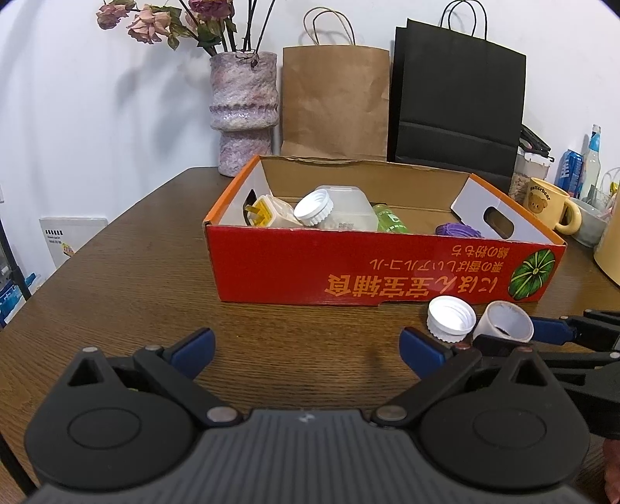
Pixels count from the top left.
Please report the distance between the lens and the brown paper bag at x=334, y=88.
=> 47.1 centimeters
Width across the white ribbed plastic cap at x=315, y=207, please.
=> 3.9 centimeters
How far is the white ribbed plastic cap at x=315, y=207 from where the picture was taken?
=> 28.6 centimeters
